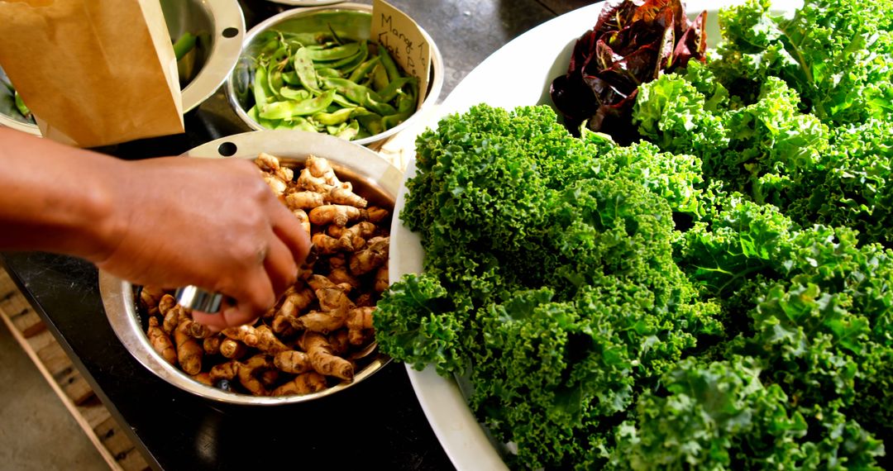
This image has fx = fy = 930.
Say which is more distant from the camera: the bowl with ginger root @ (308, 306) or the snow pea pod @ (297, 107). Reply in plain English.

The snow pea pod is the farther one.

Tell me how far into the scene the turmeric root @ (302, 384) sits, measured from the camera. I need it in centimetres. Roughly is fine. Reply in plain English.

Depth: 75 centimetres.

Is the breadth of the bowl with ginger root @ (308, 306) smaller than 10 centimetres? Reply YES or NO.

NO.

